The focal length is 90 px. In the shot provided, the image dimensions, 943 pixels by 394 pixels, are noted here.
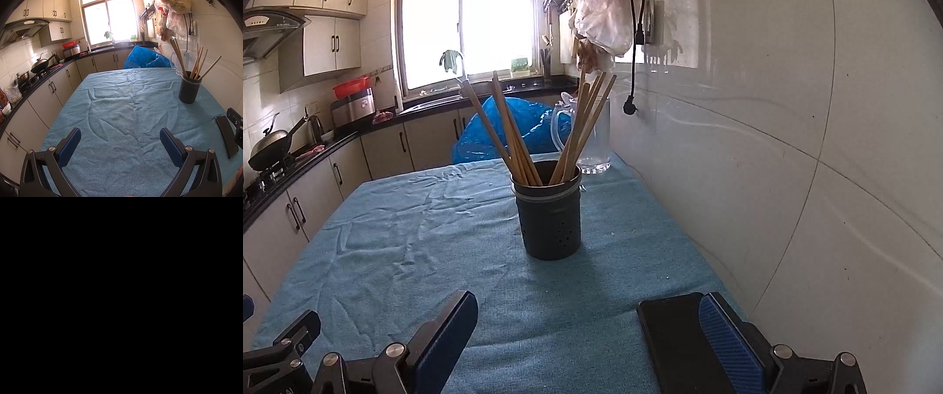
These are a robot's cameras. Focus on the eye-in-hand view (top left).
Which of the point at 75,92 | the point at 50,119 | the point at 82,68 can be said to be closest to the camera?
the point at 75,92

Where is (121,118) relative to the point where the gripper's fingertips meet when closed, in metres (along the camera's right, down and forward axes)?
(0.004, 0.017, 0.146)

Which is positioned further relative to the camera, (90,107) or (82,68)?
(82,68)

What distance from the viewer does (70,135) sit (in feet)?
0.281

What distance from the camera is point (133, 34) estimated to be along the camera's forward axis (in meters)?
1.626

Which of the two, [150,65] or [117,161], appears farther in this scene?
[150,65]

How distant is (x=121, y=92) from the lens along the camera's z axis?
0.389 metres

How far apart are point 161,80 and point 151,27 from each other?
1.373 metres

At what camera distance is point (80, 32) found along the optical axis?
1.506 m

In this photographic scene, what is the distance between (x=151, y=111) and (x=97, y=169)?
22.6cm

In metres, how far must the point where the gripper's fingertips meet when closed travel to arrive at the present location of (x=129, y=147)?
0.105

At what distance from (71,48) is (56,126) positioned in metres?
1.523

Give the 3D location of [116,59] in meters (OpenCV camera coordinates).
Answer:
(-0.064, -0.695, 1.420)

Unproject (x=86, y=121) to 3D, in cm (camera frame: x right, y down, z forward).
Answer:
(-11.2, 6.6, 28.3)

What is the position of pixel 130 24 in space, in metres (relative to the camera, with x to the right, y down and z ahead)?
(0.212, -1.654, 1.475)

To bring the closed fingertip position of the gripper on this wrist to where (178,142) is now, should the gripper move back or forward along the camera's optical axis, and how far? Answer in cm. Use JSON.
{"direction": "back", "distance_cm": 5.7}

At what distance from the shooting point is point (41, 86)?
0.725 metres

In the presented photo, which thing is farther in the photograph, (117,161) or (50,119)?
(50,119)

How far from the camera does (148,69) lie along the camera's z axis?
56.6 cm

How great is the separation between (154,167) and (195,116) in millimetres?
212

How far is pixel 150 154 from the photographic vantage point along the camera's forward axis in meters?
0.178

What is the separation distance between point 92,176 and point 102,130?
0.131m

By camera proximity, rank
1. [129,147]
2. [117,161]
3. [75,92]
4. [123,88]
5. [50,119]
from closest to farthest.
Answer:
[117,161]
[129,147]
[123,88]
[75,92]
[50,119]

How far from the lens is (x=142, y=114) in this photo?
28.1cm

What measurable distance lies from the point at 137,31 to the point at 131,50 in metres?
0.732

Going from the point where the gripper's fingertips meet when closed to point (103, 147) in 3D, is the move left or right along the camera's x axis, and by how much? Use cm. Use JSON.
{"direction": "left", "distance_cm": 4.1}

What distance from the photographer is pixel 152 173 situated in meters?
0.141
